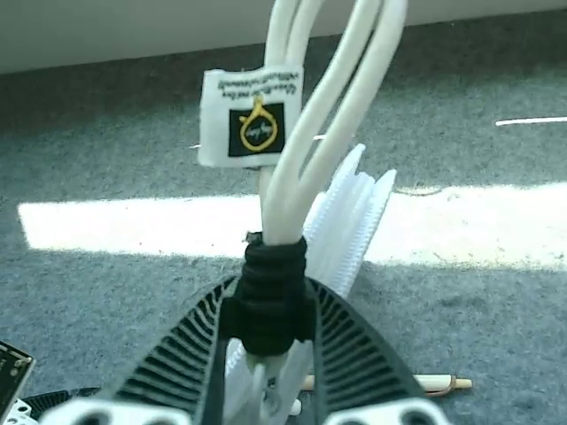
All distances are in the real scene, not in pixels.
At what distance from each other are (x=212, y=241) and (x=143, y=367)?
0.353m

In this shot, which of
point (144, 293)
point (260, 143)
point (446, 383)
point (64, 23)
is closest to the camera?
point (260, 143)

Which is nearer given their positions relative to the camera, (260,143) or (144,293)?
(260,143)

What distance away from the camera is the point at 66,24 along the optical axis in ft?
1.982

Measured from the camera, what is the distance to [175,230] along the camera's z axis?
452 millimetres

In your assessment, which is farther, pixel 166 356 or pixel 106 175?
pixel 106 175

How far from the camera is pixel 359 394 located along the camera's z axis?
0.269ft

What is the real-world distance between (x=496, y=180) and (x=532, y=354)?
0.180 meters

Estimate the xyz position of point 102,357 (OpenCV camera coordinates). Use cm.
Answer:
(-19.0, 14.3, 39.7)

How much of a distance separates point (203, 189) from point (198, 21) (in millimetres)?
260

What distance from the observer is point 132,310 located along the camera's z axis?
41.5 centimetres

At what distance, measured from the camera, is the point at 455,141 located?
0.460 m

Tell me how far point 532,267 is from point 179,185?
1.263 feet

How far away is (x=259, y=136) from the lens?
11.1cm

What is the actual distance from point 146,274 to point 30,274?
0.489ft

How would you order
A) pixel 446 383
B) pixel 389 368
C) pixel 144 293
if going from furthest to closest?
pixel 144 293 → pixel 446 383 → pixel 389 368

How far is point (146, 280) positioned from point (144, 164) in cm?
16.4

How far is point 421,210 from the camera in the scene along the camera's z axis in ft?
1.404

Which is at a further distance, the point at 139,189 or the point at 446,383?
the point at 139,189

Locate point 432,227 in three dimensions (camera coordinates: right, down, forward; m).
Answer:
(0.144, 0.015, 0.415)

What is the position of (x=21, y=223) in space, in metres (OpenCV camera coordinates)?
(-0.349, 0.014, 0.512)

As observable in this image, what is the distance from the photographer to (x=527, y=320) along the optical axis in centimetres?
34.9

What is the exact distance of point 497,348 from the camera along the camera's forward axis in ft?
1.124
